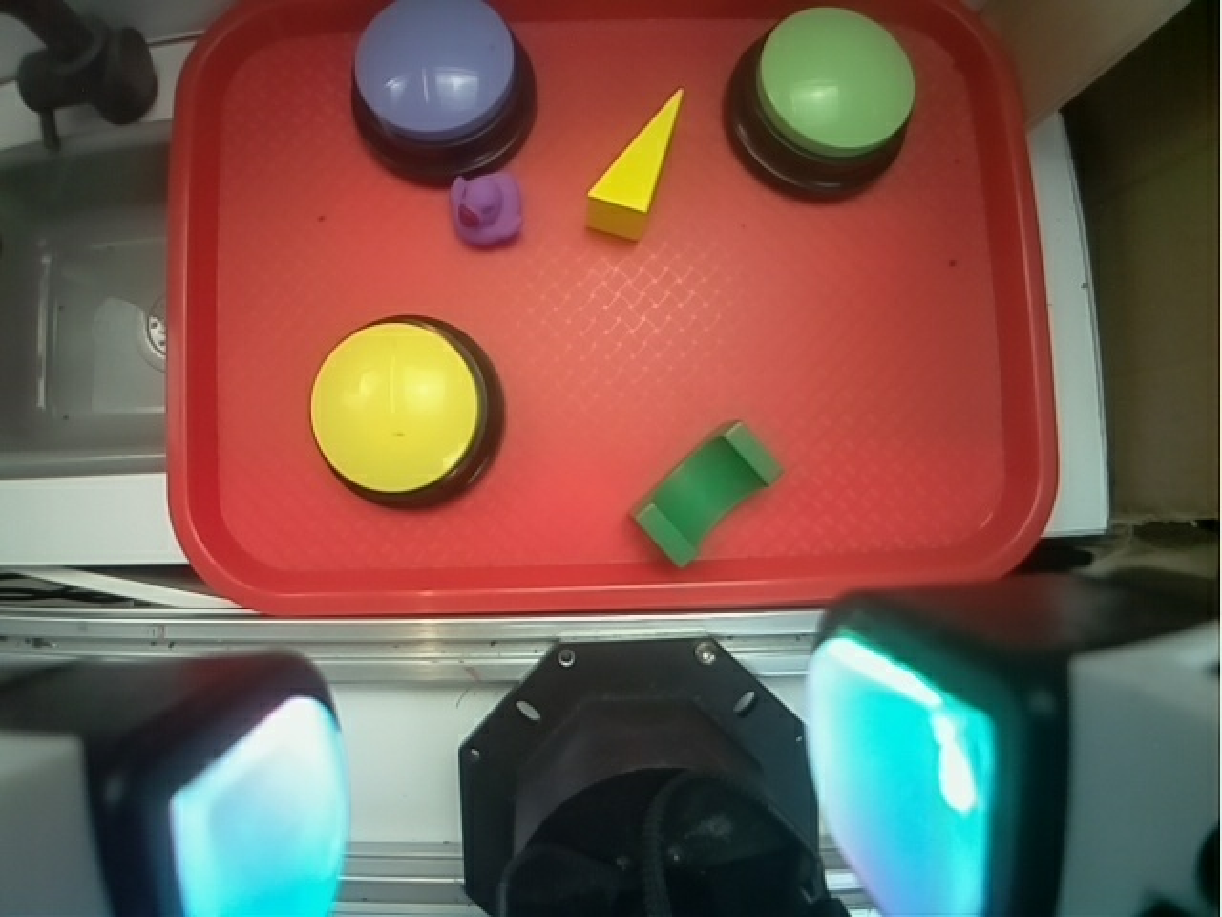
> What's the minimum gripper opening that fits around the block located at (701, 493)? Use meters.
0.031 meters
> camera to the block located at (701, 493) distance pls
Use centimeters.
27.9 centimeters
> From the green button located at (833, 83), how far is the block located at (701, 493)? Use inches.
7.5 inches
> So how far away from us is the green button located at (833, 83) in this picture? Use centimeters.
26.8 centimeters
